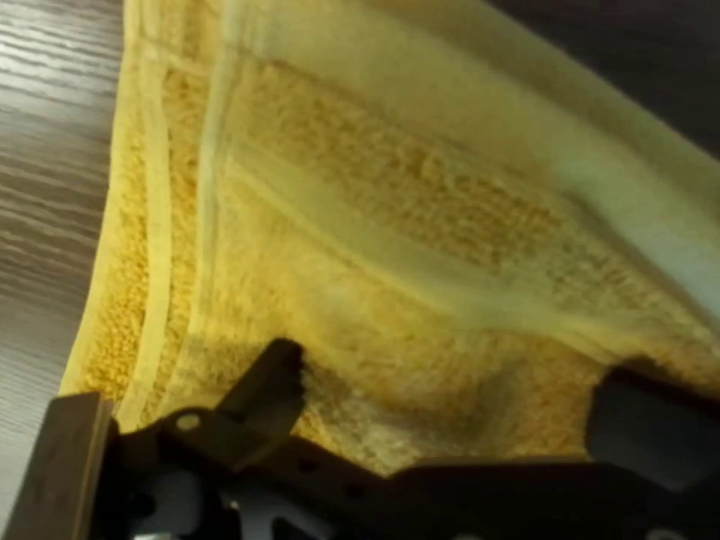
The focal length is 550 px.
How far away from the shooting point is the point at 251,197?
134 millimetres

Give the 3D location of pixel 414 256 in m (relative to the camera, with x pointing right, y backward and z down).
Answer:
(0.013, -0.131, -0.003)

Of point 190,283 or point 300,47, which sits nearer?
point 300,47

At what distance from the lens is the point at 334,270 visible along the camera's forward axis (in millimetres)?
137

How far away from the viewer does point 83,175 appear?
16.1 centimetres

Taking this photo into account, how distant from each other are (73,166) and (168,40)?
0.06 meters

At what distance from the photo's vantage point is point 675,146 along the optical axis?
0.11 m

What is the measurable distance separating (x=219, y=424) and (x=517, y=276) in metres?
0.07

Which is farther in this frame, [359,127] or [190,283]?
[190,283]

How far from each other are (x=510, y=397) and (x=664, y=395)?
0.04 metres

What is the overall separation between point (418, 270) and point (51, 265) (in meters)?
0.12

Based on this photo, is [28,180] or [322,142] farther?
[28,180]

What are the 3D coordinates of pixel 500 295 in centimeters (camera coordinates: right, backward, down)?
(3.3, -13.0, 0.6)

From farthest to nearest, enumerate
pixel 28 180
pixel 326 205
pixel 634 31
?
1. pixel 28 180
2. pixel 326 205
3. pixel 634 31

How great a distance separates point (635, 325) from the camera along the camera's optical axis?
0.12 m

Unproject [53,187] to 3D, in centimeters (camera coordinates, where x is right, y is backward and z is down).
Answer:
(-9.2, -16.6, -2.5)

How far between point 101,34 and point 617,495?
14.8 centimetres

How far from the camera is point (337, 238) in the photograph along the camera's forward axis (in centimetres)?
13.4

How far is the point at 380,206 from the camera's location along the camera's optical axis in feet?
0.43

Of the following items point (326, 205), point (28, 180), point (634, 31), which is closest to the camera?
point (634, 31)

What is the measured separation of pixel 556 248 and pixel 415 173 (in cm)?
3.5

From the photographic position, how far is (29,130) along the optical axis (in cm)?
15.6

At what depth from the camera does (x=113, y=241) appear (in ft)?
0.50
